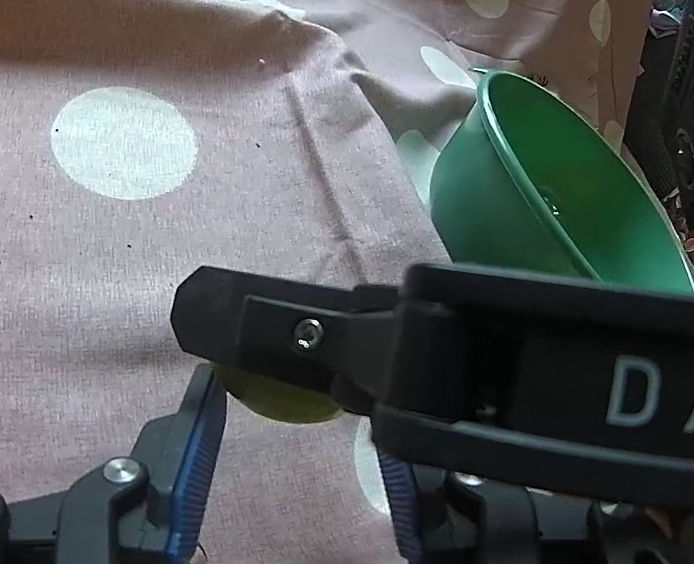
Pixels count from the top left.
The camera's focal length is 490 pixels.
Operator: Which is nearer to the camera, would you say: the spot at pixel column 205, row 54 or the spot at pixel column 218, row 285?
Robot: It's the spot at pixel column 218, row 285.
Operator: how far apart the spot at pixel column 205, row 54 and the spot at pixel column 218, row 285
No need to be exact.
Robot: Best guess: 19 centimeters.
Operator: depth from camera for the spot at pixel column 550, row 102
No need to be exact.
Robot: 31 centimeters from the camera.
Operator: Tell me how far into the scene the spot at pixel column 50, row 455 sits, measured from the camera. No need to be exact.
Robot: 12 centimeters from the camera.
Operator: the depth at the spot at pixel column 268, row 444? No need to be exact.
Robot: It's about 16 centimeters away.
